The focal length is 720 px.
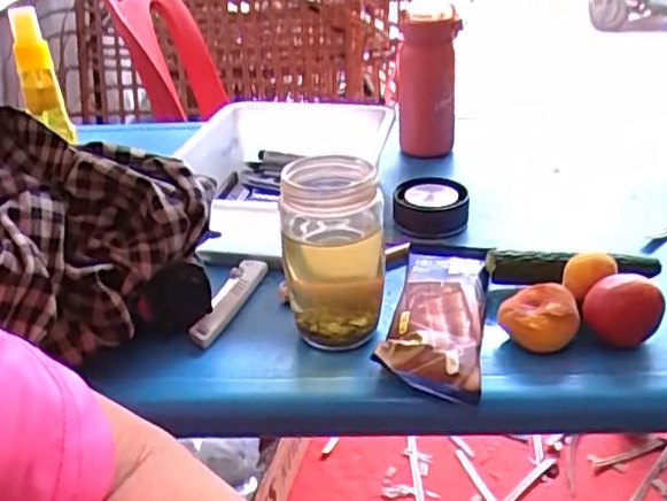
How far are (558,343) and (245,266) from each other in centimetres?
26.7

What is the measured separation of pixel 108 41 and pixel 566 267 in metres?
1.09

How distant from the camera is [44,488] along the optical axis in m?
0.22

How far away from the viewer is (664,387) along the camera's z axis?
503 millimetres

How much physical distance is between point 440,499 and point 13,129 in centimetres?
74.5

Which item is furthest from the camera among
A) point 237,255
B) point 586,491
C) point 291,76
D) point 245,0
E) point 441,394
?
point 291,76

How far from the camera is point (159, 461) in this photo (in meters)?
0.26

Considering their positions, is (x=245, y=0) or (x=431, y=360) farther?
(x=245, y=0)

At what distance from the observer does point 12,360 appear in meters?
0.23

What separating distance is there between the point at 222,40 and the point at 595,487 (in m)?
0.99

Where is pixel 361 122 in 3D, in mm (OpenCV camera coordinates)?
(29, -133, 748)

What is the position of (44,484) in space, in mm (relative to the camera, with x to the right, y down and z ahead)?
(-88, 71, 219)

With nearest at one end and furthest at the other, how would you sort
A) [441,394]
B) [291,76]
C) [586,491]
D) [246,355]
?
[441,394] < [246,355] < [586,491] < [291,76]

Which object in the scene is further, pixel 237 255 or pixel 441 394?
pixel 237 255

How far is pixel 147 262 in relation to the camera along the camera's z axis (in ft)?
1.65

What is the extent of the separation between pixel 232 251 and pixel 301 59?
84.4 cm

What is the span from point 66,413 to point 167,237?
28.6 cm

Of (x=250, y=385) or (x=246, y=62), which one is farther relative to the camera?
(x=246, y=62)

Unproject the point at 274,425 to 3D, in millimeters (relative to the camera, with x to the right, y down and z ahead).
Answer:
(-41, 124, 509)

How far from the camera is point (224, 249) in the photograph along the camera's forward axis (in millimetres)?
632

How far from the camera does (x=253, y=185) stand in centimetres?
75.2

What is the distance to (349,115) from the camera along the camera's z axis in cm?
74.0

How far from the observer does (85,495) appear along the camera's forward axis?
228 millimetres
